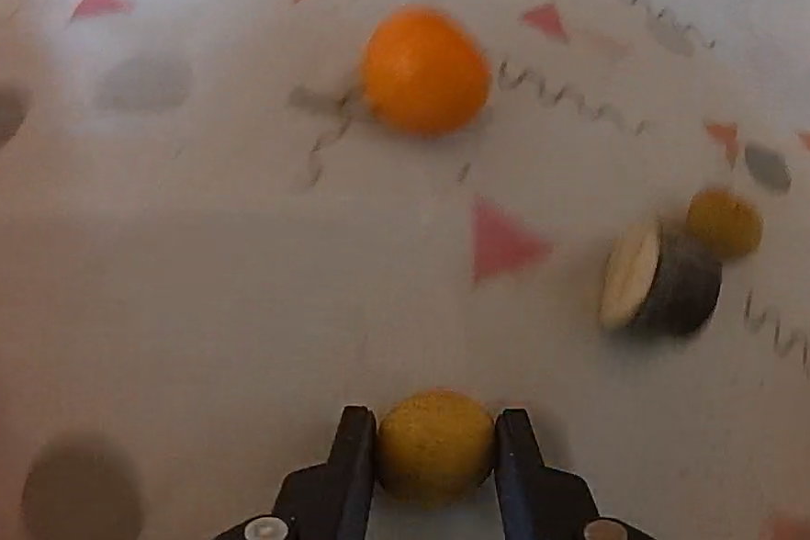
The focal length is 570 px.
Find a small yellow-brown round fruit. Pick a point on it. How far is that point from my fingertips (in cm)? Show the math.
Where the fingertips would meet: at (430, 423), depth ≈ 13.1 cm
Small yellow-brown round fruit: at (436, 458), depth ≈ 10.2 cm
Forward = object depth − fingertip depth = 10.2 − 13.1 = -2.9 cm
Right of the fingertips ≈ 0.1 cm
Down from the fingertips ≈ -0.1 cm
Straight-line distance = √(forward² + right² + down²) = √((-2.9)² + 0.1² + (-0.1)²) = 2.9 cm
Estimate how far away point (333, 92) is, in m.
0.170
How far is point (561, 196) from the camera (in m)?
0.176
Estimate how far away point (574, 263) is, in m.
0.165
